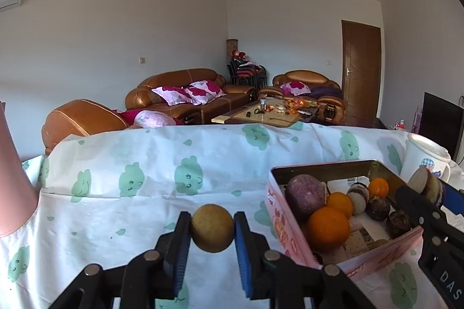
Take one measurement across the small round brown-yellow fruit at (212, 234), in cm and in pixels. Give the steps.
Real size ~ 2.9 cm
Opposite edges: (212, 203), (212, 253)
Apparent size = 253 - 203 = 50 px
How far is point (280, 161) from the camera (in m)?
0.29
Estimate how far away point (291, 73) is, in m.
3.40
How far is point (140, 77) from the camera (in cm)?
249.1
